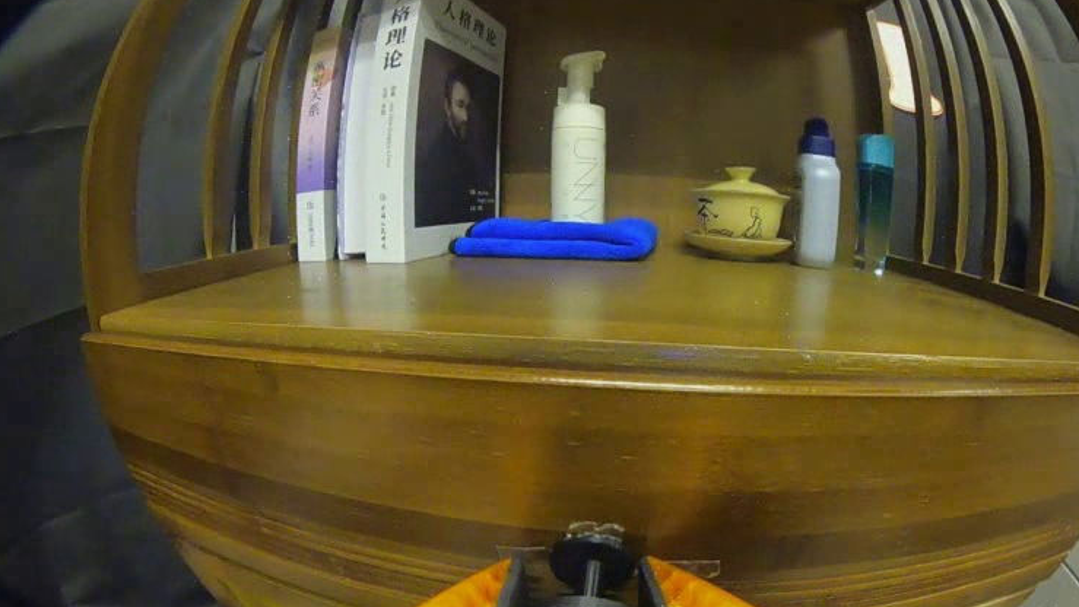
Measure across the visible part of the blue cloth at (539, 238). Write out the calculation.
Real size ≈ 14.2 cm
Edge pixels: (457, 238), (656, 240)
Size in pixels = √((656 − 457)² + (240 − 238)²) = 199 px
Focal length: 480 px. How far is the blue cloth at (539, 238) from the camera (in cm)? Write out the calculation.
Distance from the camera = focal length × real size / size in pixels = 480 × 14.2 / 199 = 34.3 cm
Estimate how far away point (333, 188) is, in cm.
31.5
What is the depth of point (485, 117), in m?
0.374
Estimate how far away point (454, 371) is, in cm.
12.3
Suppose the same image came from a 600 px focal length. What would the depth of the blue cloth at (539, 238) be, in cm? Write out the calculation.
Distance from the camera = focal length × real size / size in pixels = 600 × 14.2 / 199 = 42.8 cm
